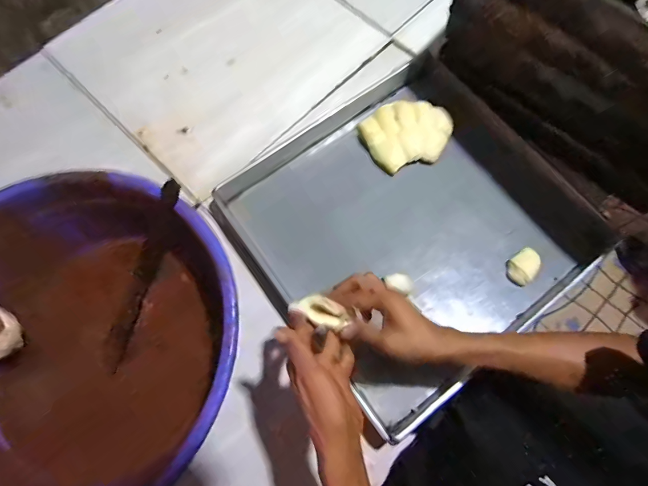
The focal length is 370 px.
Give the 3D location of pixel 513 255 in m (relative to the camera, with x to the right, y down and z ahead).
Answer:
(0.305, 0.020, 0.566)

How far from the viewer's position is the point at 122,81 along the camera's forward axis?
756 mm

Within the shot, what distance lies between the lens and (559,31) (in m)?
0.46

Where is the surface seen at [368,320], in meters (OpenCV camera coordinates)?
(0.050, 0.085, 0.400)

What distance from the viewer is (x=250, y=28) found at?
2.641 feet

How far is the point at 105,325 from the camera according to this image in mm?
555

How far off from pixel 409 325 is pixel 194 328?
34.1 centimetres

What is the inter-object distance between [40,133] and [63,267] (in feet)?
1.29

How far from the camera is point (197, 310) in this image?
1.881 ft

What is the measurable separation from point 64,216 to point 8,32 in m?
0.87

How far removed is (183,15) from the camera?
0.79 m

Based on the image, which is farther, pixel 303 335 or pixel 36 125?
pixel 36 125

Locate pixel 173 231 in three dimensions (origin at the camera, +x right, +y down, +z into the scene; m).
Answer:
(-0.218, -0.017, 0.553)

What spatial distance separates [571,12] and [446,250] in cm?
35.1

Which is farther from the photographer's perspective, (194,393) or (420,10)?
(420,10)

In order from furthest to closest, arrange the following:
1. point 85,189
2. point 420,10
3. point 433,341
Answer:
point 420,10
point 85,189
point 433,341

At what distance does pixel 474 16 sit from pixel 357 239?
0.39 m

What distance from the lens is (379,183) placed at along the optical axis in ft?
2.07

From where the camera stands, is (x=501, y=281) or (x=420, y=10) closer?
(x=501, y=281)

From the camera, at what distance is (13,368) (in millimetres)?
587

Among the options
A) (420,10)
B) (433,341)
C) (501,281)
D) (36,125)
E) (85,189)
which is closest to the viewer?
(433,341)

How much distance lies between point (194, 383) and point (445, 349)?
377 mm

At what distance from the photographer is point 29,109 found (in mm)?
753
